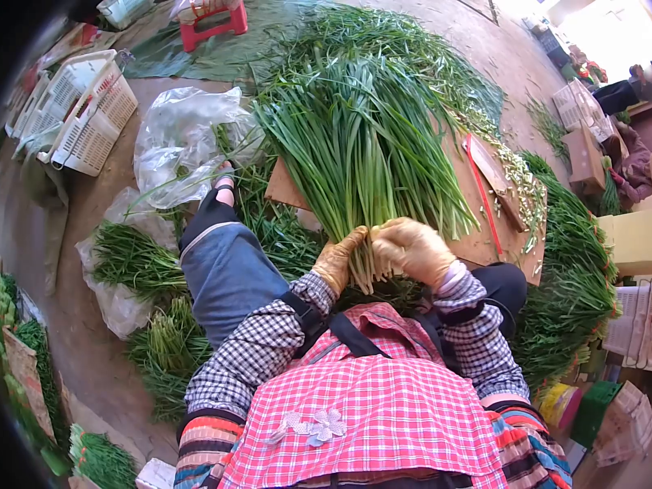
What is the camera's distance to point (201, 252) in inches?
13.58

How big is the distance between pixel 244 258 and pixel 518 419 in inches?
16.84

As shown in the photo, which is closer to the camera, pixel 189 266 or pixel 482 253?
pixel 189 266

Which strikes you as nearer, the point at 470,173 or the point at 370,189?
the point at 370,189

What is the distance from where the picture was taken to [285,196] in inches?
17.50

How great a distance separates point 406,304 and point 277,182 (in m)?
0.530

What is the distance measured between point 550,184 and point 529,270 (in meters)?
0.621

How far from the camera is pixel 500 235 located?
0.519 m

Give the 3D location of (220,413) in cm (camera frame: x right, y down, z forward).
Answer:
(-12.7, 18.9, 21.9)

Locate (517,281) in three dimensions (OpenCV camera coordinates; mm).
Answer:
(416, 78, 427)

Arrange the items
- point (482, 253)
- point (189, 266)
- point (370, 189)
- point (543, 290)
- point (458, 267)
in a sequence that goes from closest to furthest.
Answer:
1. point (458, 267)
2. point (189, 266)
3. point (370, 189)
4. point (482, 253)
5. point (543, 290)

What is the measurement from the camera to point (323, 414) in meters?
0.184

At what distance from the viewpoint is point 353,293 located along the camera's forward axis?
630 millimetres

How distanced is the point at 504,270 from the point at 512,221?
173mm

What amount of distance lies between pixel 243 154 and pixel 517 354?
1.281 meters

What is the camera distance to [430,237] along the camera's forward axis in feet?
1.065

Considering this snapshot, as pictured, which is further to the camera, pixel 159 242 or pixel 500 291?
pixel 159 242

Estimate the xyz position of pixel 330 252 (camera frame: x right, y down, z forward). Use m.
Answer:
(0.007, 0.013, 0.404)

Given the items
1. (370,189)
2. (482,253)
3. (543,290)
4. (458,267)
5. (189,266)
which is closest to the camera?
(458,267)

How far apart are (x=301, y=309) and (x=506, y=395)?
1.052 ft

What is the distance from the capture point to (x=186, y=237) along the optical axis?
14.09 inches

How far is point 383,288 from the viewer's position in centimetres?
70.1

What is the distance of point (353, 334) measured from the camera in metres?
0.327
